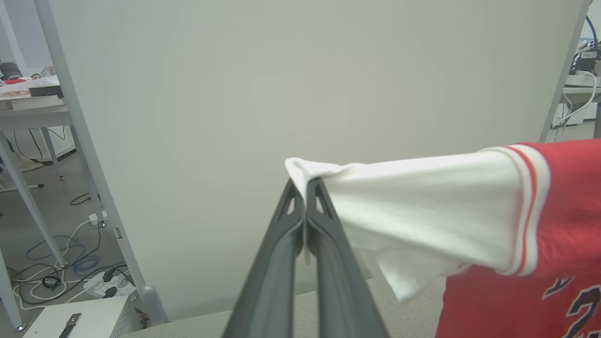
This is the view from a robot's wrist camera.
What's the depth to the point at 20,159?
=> around 204.8 cm
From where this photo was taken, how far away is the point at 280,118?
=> around 56.4 cm
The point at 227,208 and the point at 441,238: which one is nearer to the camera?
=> the point at 441,238
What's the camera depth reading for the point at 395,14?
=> around 51.3 cm
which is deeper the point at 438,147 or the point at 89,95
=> the point at 438,147
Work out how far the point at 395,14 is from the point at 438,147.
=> around 34.9 cm
